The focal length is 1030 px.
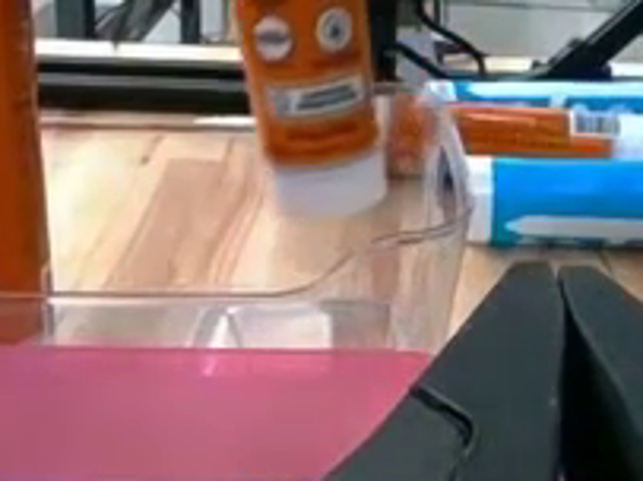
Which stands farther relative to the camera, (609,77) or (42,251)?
(609,77)

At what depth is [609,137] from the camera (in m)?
0.627

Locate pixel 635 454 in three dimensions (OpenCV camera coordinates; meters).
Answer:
(0.022, 0.015, 0.072)

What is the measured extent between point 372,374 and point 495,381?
28.3 cm

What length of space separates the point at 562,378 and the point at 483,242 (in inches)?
19.73

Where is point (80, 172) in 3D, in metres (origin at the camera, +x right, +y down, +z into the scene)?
(-0.150, -0.045, 0.681)

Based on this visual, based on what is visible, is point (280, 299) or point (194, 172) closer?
point (280, 299)

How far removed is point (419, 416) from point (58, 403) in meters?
0.307

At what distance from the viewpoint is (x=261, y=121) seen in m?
0.415

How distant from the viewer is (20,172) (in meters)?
0.410

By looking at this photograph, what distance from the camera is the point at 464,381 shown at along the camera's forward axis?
0.253 ft

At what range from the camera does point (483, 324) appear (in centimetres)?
8.8

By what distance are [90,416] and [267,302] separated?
6.9cm

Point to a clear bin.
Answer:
(96, 242)

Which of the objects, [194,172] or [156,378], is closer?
[156,378]

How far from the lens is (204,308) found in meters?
0.357

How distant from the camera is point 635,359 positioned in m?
0.080

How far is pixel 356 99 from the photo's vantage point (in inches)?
15.98
